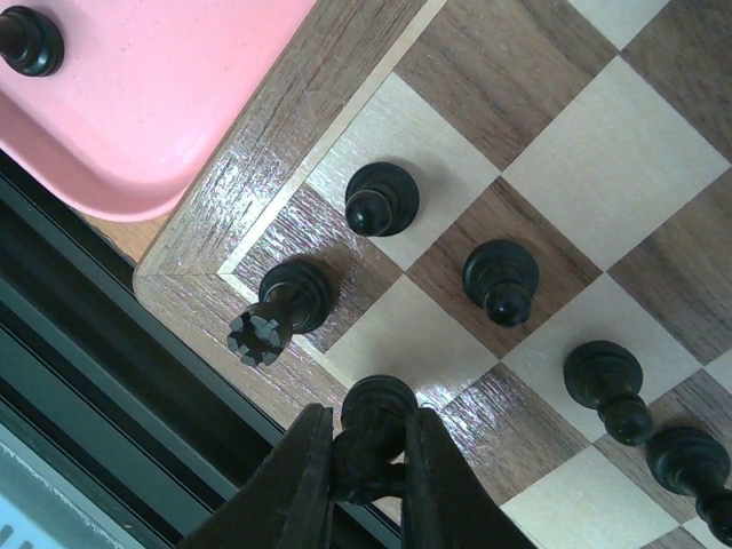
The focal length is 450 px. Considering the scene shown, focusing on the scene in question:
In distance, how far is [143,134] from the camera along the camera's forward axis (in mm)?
128

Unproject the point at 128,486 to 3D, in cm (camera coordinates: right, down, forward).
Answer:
(-9.4, 8.4, 17.5)

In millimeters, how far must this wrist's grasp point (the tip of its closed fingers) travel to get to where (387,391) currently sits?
9

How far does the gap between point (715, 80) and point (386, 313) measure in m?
0.08

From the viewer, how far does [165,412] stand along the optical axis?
166mm

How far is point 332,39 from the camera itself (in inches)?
3.59

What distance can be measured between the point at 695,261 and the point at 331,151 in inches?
3.11

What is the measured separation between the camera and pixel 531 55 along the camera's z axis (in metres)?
0.09

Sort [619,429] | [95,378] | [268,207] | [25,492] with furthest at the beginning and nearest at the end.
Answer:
[25,492] → [95,378] → [268,207] → [619,429]

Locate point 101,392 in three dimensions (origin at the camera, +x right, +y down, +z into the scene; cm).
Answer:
(-9.9, 4.4, 16.5)

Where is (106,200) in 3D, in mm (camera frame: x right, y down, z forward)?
(-75, -21, 128)

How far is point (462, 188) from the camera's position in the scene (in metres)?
0.10

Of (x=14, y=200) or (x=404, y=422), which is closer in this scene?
(x=404, y=422)

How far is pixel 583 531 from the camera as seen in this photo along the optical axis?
0.11 meters

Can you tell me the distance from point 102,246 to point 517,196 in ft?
0.51

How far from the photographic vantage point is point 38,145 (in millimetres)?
129

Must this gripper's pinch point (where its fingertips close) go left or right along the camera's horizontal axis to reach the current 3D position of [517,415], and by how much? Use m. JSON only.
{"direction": "right", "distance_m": 0.035}

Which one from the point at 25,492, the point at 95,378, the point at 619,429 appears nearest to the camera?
the point at 619,429

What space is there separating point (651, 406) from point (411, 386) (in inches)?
2.15

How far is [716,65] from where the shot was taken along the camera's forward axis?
3.16 inches

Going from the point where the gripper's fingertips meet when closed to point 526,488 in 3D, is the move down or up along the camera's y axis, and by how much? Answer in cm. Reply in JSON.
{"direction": "down", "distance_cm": 2.1}

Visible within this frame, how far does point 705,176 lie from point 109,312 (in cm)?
19.0

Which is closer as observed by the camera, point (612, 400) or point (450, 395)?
point (612, 400)

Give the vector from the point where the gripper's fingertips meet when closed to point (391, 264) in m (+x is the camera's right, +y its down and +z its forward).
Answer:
(0.005, -0.036, 0.007)

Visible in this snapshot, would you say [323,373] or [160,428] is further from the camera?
[160,428]

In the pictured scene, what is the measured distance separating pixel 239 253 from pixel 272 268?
0.01 meters

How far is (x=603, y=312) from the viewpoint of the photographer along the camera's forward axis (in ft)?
0.32
